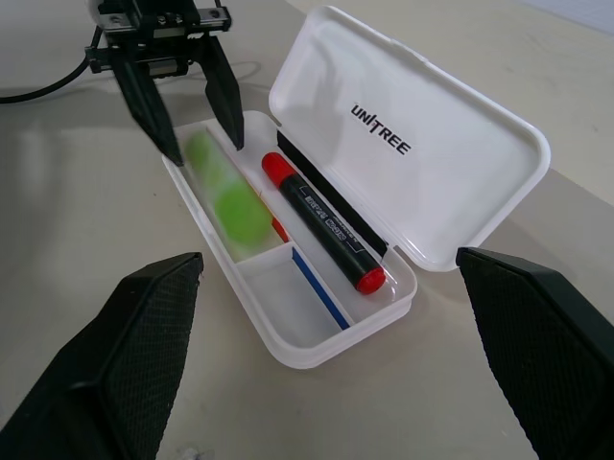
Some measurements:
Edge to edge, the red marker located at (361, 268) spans eighteen millimetres.
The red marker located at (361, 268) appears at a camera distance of two hundred three millimetres.
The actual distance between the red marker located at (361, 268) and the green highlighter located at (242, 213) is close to eighty-five millimetres.
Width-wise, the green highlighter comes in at twenty-six millimetres.
